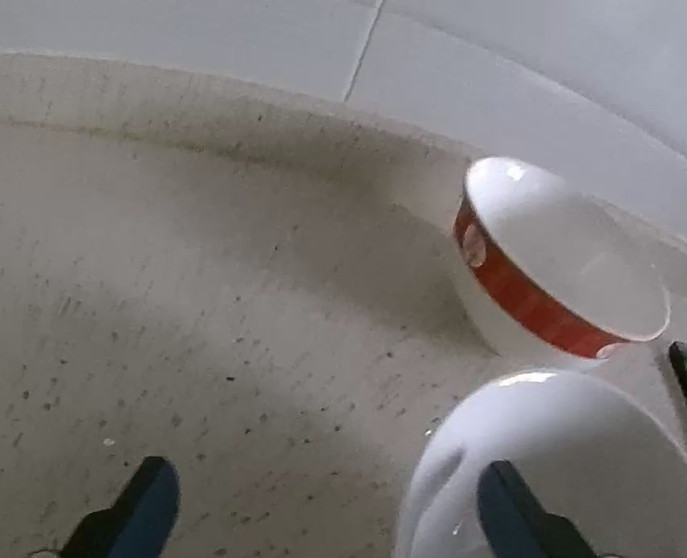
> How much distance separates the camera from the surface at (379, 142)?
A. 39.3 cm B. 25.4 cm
B
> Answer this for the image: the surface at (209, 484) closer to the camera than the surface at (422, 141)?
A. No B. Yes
B
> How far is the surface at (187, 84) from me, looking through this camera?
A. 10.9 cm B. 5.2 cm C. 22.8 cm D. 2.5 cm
C
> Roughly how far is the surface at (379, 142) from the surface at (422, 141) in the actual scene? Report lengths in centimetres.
2.3 cm
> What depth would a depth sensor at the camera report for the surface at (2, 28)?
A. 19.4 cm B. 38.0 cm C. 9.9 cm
A
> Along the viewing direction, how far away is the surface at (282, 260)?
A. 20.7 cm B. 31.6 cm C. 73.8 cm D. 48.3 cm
A
